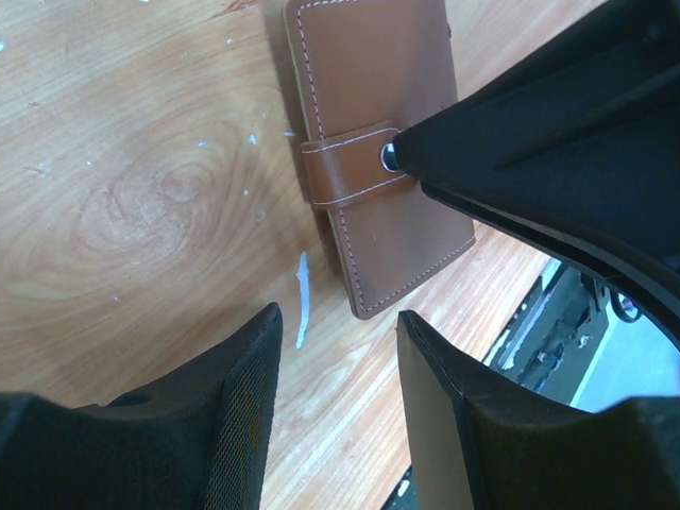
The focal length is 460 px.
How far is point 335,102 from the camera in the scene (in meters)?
0.14

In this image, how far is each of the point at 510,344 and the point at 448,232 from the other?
0.387 ft

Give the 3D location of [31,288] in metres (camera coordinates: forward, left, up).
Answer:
(0.106, 0.072, -0.008)

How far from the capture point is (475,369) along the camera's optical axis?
0.10 meters

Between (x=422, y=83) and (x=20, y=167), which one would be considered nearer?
(x=20, y=167)

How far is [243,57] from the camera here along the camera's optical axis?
135mm

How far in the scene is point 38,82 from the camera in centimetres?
10.3

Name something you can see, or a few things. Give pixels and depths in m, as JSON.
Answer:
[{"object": "table", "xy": [97, 159], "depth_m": 0.112}, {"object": "card holder", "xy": [384, 159], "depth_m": 0.154}]

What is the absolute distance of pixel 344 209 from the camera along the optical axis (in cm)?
14.6

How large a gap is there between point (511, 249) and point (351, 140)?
0.492 ft

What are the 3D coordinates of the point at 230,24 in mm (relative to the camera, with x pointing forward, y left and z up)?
(131, 31, 66)

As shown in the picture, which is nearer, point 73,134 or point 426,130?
point 73,134

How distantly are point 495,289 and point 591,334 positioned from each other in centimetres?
14.9

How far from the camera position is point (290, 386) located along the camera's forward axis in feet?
0.53

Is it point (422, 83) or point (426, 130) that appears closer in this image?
point (426, 130)

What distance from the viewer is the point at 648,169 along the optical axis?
0.346 ft

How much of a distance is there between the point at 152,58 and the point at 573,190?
11.2 centimetres

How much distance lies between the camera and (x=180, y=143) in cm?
12.6
